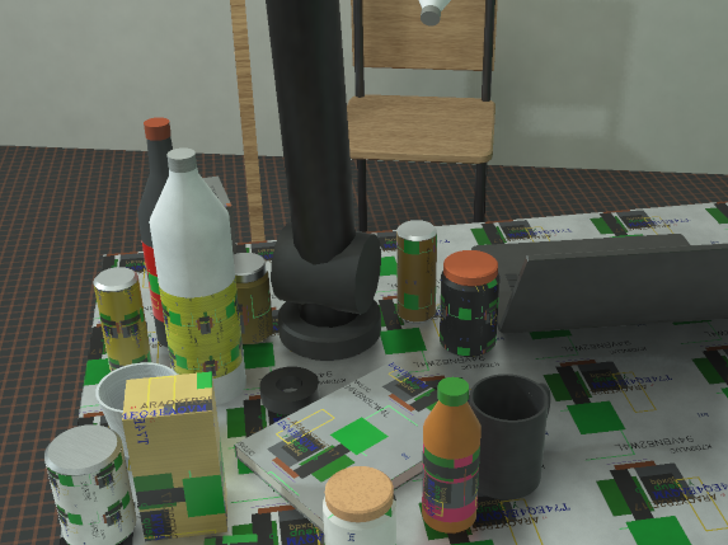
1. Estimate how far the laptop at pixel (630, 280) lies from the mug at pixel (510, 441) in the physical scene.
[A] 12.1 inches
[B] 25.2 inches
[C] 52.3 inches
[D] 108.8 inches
[A]
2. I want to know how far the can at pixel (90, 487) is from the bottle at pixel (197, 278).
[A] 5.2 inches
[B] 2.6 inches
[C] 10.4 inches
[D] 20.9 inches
[C]
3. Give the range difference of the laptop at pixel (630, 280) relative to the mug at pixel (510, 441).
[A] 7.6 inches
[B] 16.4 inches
[A]
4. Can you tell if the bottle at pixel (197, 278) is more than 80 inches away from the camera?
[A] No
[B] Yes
[A]
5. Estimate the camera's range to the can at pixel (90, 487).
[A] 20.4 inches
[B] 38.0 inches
[B]
